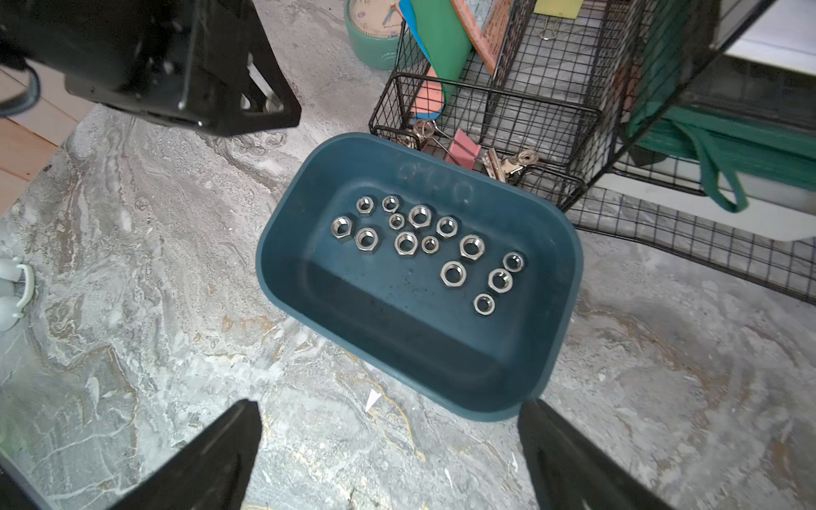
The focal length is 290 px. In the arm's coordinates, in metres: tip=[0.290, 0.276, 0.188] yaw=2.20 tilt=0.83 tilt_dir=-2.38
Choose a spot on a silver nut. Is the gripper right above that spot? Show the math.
Silver nut: pixel (454, 273)
Going straight down, the gripper lands at: (416, 389)
Error right in the picture: about 0.035 m
Error up in the picture: about 0.094 m
Picture right, in the arm's axes = (cos(yaw), sin(yaw)) = (cos(2.20), sin(2.20)) = (-0.589, 0.808)
Picture up, in the arm's axes = (-sin(yaw), cos(yaw)) = (-0.808, -0.589)
Move = error right * picture right + error up * picture up = 0.035 * (-0.589, 0.808) + 0.094 * (-0.808, -0.589) = (-0.097, -0.027) m
Goal = tip + move = (0.290, 0.276) + (-0.097, -0.027) = (0.193, 0.249) m
Distance to move = sqrt((-0.097)^2 + (-0.027)^2) = 0.101 m
Lined up (within 0.02 m)? 0.101 >= 0.02, so no
